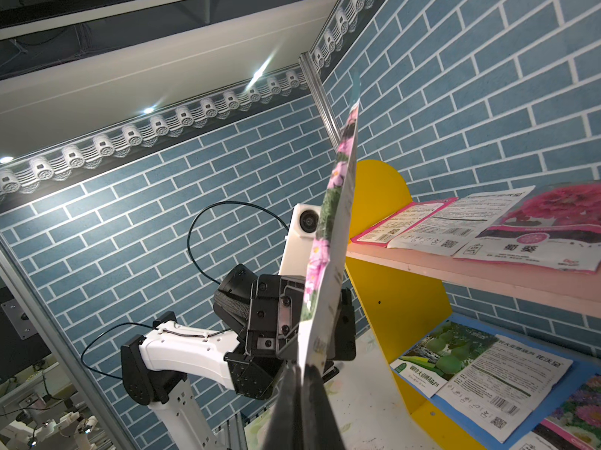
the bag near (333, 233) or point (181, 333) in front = The bag near (333, 233).
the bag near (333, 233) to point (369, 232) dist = 42.1 centimetres.
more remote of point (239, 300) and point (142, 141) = Point (142, 141).
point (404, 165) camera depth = 75.8 centimetres.
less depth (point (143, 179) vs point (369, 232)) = Point (369, 232).
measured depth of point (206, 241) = 80.4 centimetres.
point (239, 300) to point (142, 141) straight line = 65.3 centimetres.
